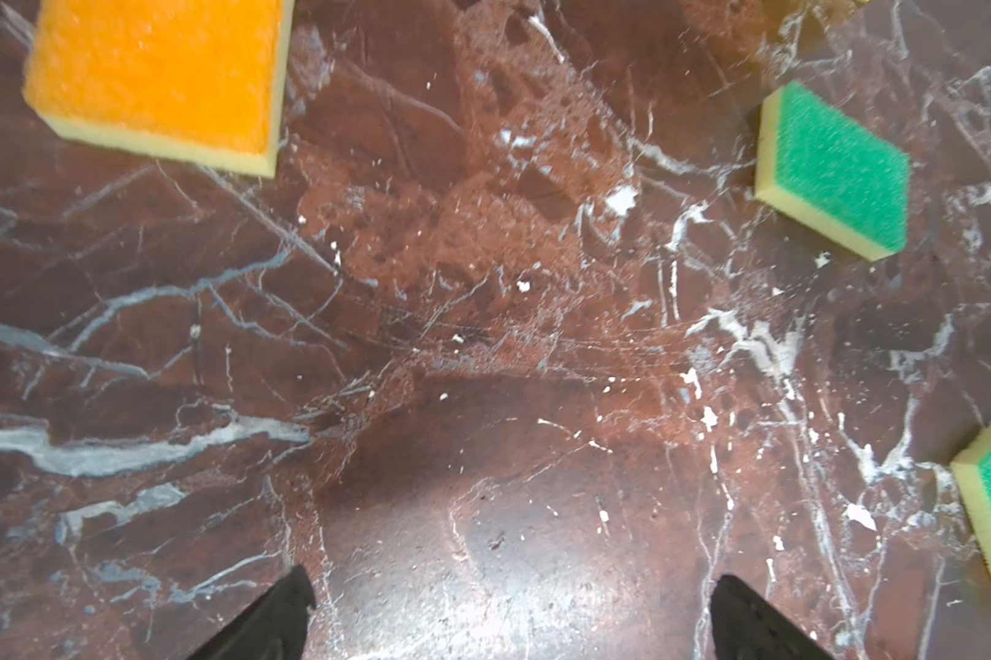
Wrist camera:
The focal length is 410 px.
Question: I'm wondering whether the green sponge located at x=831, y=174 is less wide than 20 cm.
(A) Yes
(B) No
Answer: A

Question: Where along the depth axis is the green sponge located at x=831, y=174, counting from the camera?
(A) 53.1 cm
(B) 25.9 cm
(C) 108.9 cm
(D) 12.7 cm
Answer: B

